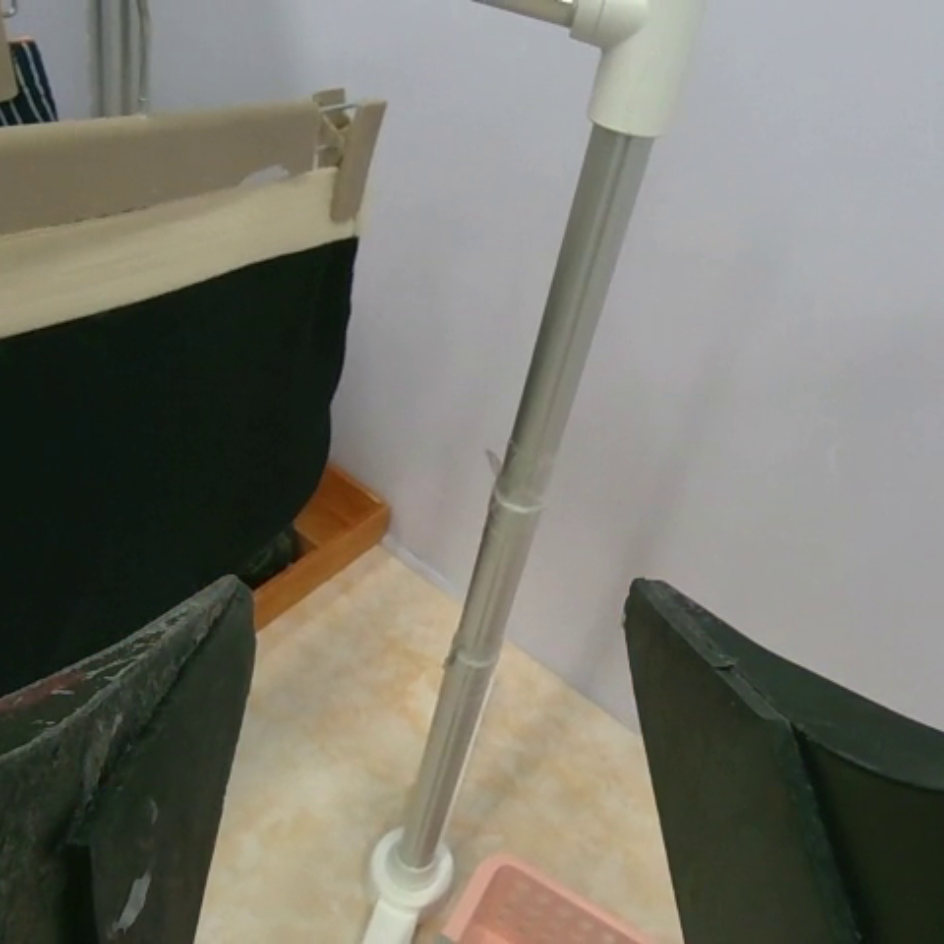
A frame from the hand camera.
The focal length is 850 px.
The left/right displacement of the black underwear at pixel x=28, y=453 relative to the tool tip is 158 millimeters left.
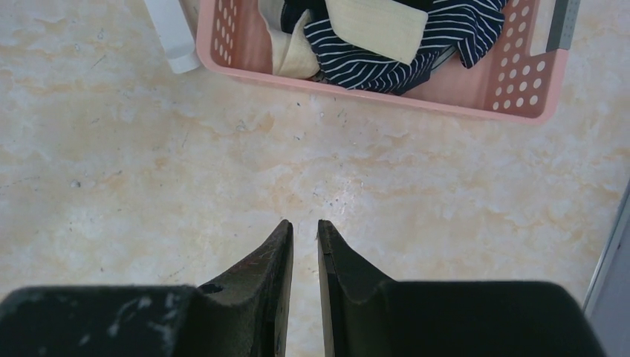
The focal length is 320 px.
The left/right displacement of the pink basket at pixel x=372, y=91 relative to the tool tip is 51 millimeters right.
